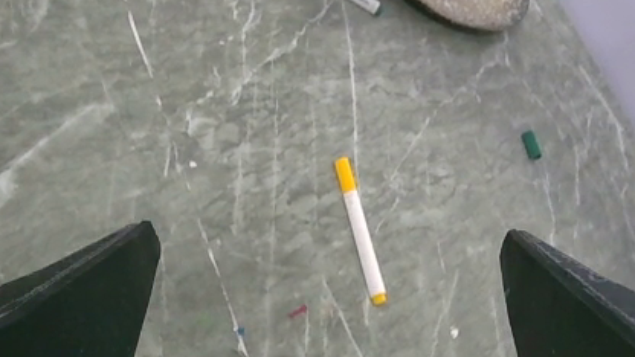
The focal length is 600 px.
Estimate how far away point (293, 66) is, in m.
0.527
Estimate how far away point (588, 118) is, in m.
0.726
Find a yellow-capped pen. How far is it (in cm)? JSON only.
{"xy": [345, 174], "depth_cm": 49.0}
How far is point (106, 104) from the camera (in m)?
0.422
